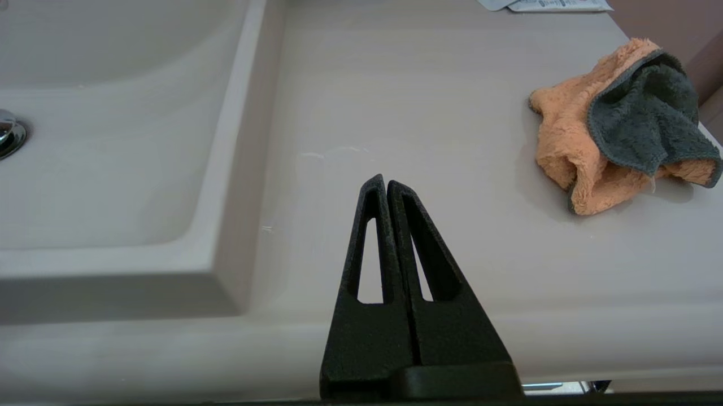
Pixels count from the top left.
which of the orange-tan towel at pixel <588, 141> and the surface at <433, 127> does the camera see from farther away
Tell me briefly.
The surface at <433, 127> sits farther back.
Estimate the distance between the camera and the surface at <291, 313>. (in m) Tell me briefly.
The depth is 0.223 m.
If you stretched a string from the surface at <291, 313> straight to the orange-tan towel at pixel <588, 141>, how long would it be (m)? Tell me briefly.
Around 0.231 m, point to point.
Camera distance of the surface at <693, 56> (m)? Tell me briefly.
Roughly 0.587 m from the viewpoint.
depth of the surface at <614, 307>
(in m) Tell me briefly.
0.222 m from the camera.
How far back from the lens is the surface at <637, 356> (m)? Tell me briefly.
The depth is 0.208 m.
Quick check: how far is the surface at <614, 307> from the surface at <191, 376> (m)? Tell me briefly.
I'd say 0.257 m.
